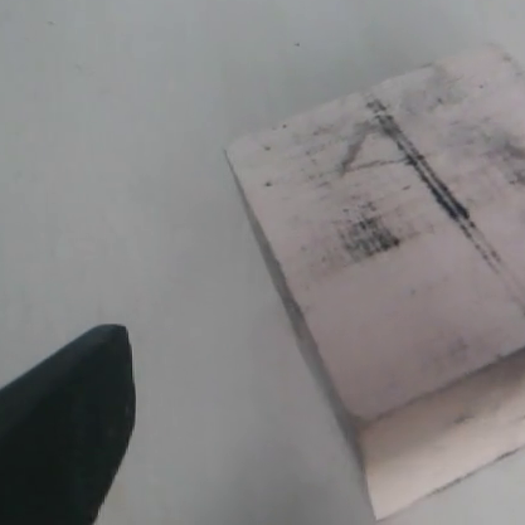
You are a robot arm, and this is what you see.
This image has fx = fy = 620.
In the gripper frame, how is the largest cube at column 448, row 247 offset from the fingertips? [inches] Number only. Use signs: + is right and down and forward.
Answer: (0.7, -0.8, 0.4)
